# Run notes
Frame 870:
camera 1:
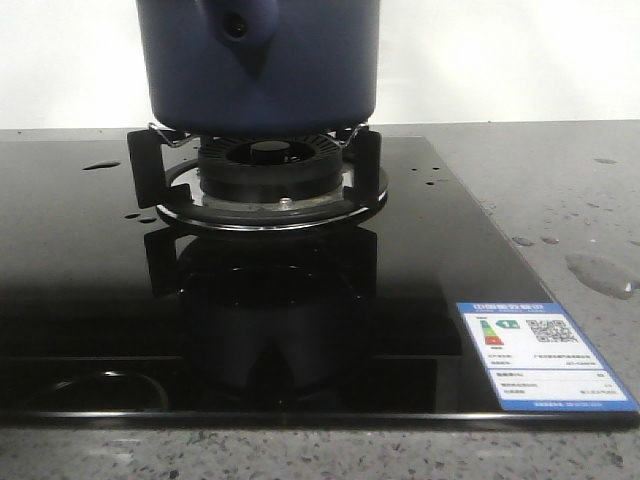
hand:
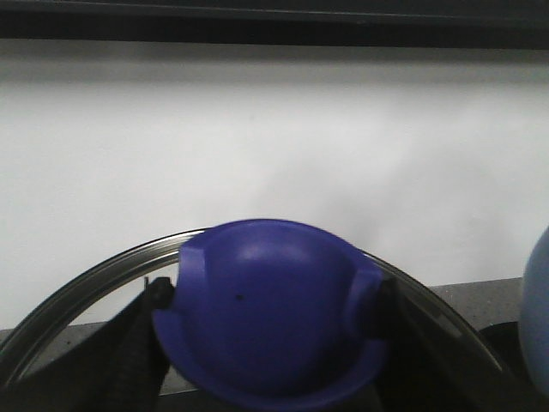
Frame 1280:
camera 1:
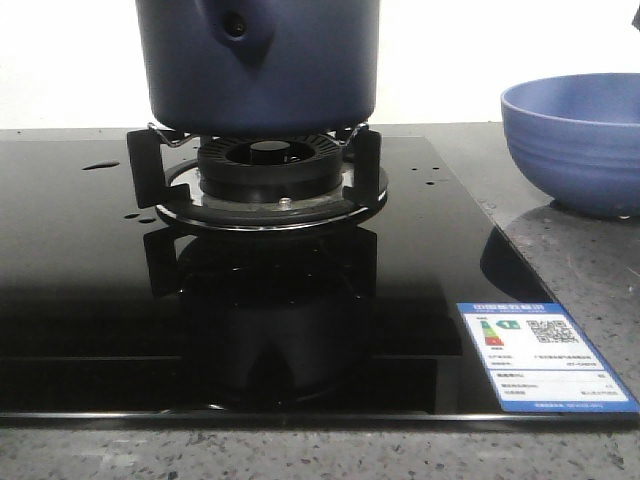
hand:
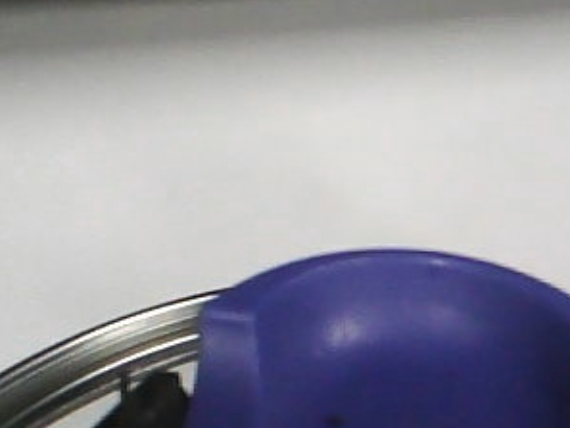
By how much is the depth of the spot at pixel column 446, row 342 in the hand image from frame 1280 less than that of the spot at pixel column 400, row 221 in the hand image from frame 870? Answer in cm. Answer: 35.5 centimeters
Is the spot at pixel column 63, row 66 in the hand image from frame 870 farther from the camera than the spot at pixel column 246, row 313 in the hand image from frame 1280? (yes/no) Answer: Yes
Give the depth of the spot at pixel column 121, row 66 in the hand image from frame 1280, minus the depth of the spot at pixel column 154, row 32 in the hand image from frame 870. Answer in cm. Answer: 12.7 centimeters
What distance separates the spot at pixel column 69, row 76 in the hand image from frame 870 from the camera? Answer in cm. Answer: Roughly 32.9 centimeters
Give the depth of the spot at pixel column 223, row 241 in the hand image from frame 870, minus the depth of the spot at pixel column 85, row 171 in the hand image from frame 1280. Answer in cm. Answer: -29.0 centimeters
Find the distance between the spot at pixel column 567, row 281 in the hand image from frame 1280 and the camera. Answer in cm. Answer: Roughly 53.4 centimeters
